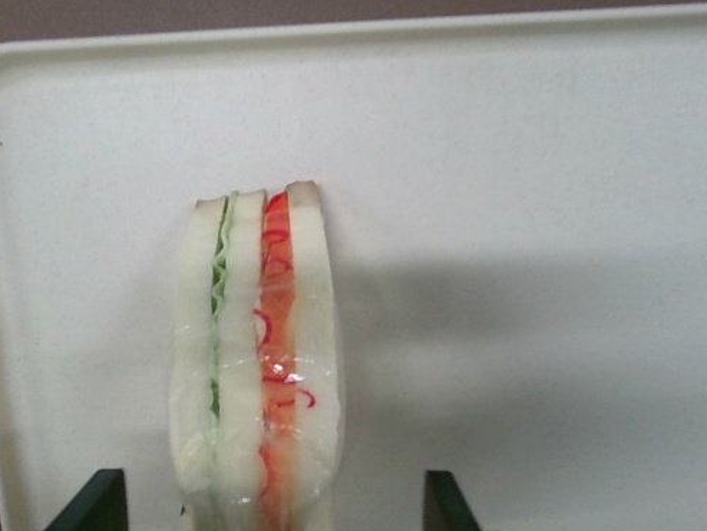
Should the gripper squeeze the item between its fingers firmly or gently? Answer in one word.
Gently
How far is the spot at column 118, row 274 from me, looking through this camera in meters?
0.210 meters
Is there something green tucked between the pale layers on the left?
Yes, a thin, wavy green layer is tucked in there.
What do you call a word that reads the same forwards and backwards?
A palindrome
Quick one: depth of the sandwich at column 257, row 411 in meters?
0.149 meters
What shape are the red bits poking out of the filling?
They are thin, curly strands.
